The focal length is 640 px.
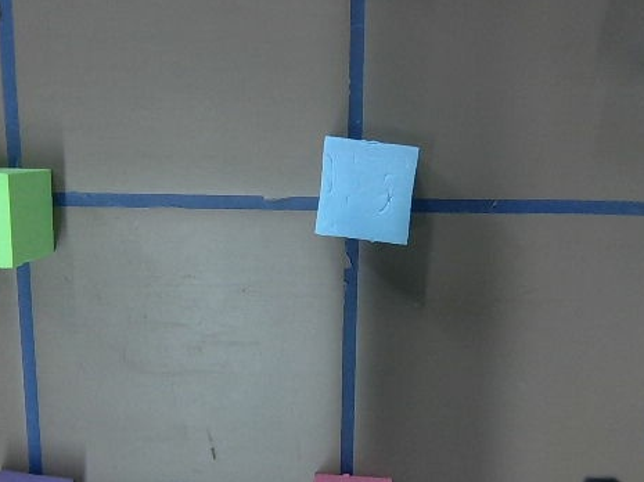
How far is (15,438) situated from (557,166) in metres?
0.450

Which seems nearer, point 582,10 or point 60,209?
point 582,10

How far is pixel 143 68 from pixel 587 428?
41.6 cm

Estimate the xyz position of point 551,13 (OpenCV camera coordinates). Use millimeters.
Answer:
(155, -153, 436)

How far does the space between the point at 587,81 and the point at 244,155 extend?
24.2 centimetres

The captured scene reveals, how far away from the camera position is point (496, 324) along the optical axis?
46.7 cm

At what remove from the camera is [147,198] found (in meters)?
0.460

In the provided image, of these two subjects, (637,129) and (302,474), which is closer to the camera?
(637,129)

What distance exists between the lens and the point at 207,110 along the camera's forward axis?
45.1 cm

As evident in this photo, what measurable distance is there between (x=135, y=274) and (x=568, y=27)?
0.348 meters

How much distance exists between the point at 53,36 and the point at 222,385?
0.273 metres

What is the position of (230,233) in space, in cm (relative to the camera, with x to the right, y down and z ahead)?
(-6.6, -0.5, 46.3)

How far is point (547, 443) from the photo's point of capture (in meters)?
0.479

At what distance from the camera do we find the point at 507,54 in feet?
1.445

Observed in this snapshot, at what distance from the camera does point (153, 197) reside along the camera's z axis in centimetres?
46.0

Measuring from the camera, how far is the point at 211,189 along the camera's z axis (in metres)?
0.459

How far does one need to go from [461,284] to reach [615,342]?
0.401 feet

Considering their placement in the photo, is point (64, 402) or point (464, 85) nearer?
point (464, 85)

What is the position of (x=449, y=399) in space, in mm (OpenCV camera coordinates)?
(96, 119, 476)

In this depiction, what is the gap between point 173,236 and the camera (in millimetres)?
464

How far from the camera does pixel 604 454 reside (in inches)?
18.88
